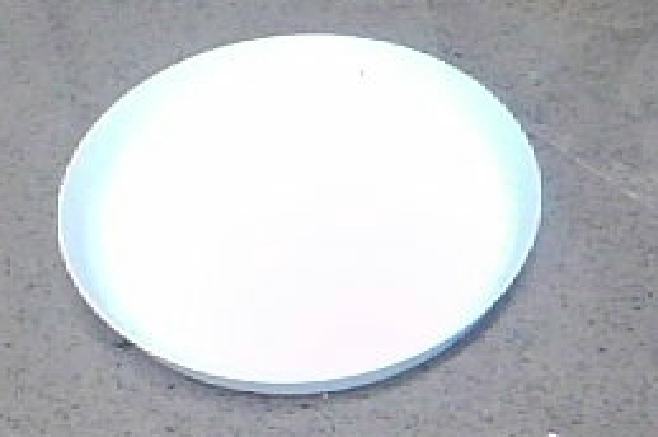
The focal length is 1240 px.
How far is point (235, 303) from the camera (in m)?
0.461
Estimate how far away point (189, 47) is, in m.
0.563
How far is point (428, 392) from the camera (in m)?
0.436
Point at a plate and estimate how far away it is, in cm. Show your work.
Position in the image: (298, 212)
Edges: (59, 213), (539, 213)
Apparent span = 539 - 59 = 480 px
Real span: about 18.1 cm
Distance = focal length * real span / apparent span = 1240 * 18.1 / 480 = 46.8 cm
